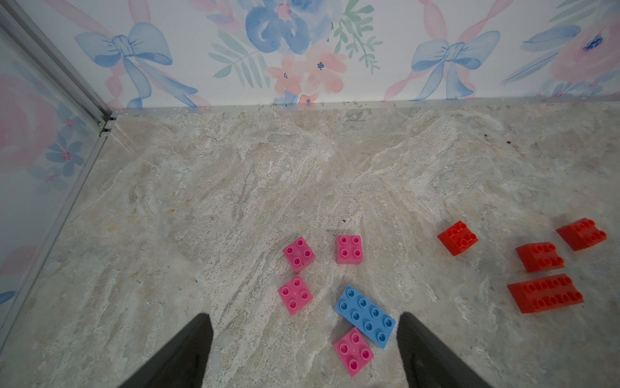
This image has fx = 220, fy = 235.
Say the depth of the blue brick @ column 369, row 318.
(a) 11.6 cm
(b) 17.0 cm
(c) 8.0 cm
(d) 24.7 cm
d
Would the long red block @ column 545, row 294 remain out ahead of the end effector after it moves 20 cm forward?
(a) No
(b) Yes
a
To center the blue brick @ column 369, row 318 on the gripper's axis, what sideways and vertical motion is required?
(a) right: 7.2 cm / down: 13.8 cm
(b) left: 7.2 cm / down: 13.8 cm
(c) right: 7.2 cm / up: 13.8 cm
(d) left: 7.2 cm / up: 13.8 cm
a
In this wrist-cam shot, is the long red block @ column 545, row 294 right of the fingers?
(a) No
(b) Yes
b
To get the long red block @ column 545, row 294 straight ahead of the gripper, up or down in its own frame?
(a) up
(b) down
b
